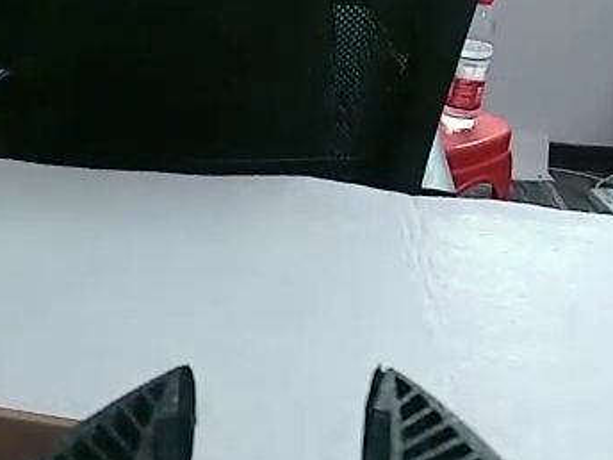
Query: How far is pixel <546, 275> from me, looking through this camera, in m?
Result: 0.455
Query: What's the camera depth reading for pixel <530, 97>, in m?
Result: 2.180
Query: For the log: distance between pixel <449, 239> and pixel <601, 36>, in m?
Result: 1.812
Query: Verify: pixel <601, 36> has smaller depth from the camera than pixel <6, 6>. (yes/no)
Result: No
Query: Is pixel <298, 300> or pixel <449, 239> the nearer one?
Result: pixel <298, 300>
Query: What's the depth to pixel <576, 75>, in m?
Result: 2.152
